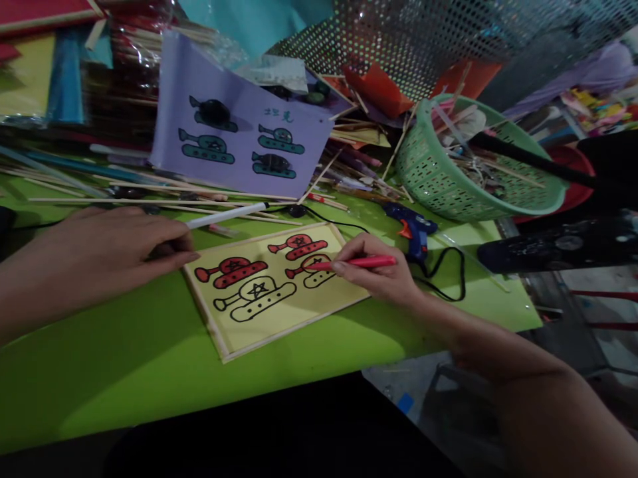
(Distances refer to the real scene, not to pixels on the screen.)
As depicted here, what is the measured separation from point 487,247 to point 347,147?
34.1 cm

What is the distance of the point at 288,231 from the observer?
0.899 feet

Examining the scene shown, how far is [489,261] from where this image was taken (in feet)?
1.22

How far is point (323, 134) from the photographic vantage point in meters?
0.27

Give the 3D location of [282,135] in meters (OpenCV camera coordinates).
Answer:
(-0.044, -0.169, 0.258)

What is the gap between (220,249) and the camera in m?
0.24

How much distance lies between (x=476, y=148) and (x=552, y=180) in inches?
6.10

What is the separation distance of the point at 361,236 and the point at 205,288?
0.18 m

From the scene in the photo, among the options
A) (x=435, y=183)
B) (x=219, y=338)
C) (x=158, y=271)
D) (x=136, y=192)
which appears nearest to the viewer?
(x=158, y=271)

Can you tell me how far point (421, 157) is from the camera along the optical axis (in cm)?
31.9

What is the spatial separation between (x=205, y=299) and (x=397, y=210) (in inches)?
11.85

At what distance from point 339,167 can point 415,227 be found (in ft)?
0.59

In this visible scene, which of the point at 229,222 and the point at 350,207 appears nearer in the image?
the point at 229,222

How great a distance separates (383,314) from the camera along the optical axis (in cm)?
27.3

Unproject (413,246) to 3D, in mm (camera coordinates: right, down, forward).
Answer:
(146, 16, 324)

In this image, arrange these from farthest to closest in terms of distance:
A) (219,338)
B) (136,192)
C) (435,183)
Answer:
1. (435,183)
2. (136,192)
3. (219,338)

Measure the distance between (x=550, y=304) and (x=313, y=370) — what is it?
537 millimetres

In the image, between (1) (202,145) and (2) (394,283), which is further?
(1) (202,145)

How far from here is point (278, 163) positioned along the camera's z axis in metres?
0.26

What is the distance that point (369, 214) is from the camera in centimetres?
33.6

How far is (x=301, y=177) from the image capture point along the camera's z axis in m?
0.28

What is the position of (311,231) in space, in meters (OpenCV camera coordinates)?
(-0.010, -0.013, 0.286)

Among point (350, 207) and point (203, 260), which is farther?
point (350, 207)
